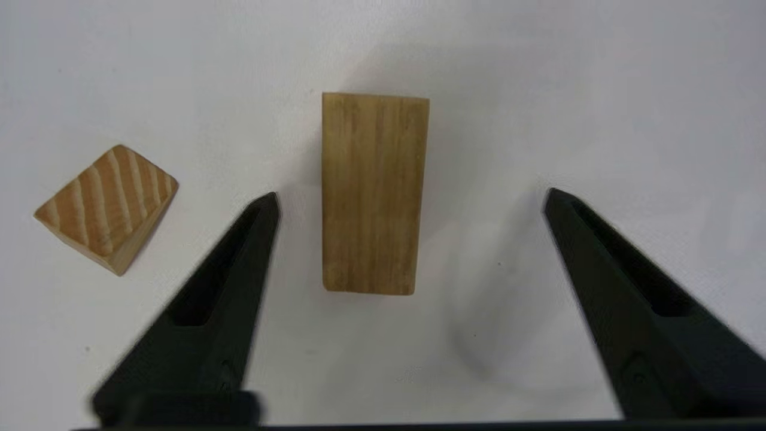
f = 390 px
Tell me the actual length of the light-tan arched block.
about 60 mm
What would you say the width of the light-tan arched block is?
about 29 mm
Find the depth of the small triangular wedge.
about 127 mm
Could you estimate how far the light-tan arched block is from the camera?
about 112 mm
